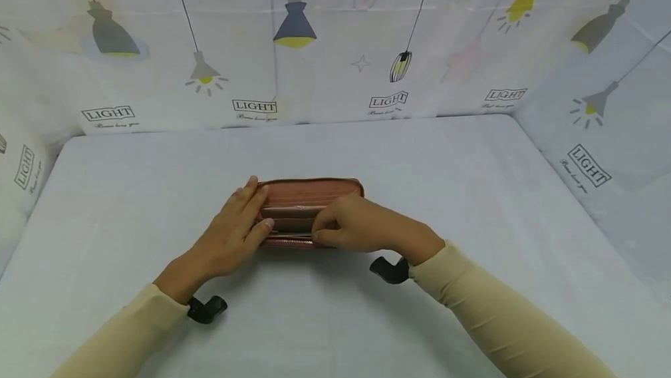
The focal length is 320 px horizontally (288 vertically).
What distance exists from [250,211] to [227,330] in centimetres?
18.9

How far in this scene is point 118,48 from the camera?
1.644 ft

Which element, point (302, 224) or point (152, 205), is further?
point (152, 205)

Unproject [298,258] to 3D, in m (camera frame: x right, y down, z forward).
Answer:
(-0.059, 0.122, 0.516)

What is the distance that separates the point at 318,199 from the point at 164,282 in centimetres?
25.3

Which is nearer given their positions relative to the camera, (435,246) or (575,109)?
(435,246)

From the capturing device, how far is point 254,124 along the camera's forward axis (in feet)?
2.311

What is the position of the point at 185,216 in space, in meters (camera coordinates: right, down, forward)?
(-0.265, 0.054, 0.553)

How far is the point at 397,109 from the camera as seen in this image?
2.452ft

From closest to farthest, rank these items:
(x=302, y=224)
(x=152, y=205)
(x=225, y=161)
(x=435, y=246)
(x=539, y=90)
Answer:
(x=435, y=246)
(x=302, y=224)
(x=152, y=205)
(x=225, y=161)
(x=539, y=90)

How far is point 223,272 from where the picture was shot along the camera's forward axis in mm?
395

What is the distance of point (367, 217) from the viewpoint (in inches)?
15.51

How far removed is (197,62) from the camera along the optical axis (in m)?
0.555

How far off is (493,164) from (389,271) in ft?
1.379

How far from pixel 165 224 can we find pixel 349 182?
0.330 m

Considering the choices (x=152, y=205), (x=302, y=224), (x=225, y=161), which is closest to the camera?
(x=302, y=224)

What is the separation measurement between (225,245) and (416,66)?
51.4cm

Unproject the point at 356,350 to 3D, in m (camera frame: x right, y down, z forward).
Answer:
(0.028, 0.246, 0.457)

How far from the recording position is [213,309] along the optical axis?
16.23 inches

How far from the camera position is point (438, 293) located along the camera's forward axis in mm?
371

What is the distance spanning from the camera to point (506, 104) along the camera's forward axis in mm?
806

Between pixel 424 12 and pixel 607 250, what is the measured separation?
1.764ft
